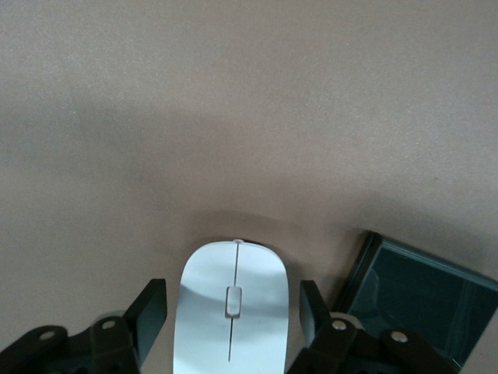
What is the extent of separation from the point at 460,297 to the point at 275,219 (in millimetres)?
102

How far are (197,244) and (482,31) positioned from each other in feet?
0.571

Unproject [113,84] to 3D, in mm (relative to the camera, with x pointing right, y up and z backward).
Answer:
(-68, 52, -147)

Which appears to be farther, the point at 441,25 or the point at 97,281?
the point at 97,281

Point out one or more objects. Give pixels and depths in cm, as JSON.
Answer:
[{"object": "mouse", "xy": [233, 311], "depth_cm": 14.4}]

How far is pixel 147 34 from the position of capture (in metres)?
0.143

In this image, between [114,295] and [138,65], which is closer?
[138,65]

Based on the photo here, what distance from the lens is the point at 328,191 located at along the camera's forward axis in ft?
0.511

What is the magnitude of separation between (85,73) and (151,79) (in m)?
0.033

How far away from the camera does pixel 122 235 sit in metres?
0.160

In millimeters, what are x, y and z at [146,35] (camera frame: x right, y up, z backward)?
(-50, 74, -143)

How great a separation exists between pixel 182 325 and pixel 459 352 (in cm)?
14.6

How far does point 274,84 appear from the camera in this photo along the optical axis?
147 millimetres

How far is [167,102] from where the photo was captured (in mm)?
148

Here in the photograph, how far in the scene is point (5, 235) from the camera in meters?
0.161

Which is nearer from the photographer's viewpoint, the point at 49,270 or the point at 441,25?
the point at 441,25

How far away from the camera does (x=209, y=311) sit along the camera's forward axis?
14.4 centimetres

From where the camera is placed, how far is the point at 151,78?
0.480 feet
